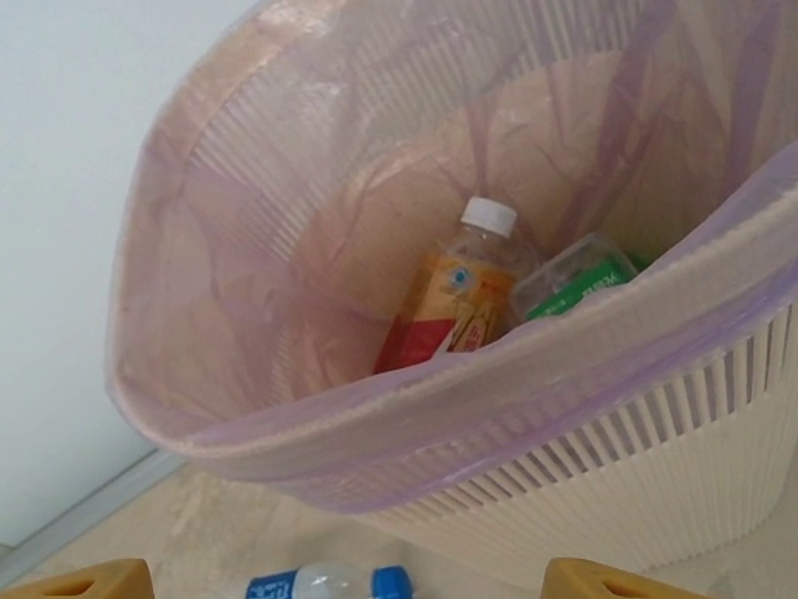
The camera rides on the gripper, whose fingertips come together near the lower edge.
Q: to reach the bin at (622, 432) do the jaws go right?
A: Yep.
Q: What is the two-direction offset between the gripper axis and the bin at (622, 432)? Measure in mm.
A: Right: 83 mm, then down: 27 mm.
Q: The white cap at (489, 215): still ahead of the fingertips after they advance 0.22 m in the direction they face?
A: Yep.
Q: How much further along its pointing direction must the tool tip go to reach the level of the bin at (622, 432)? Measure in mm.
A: ~87 mm.
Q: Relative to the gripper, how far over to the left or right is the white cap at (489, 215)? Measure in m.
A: Right: 0.081 m.
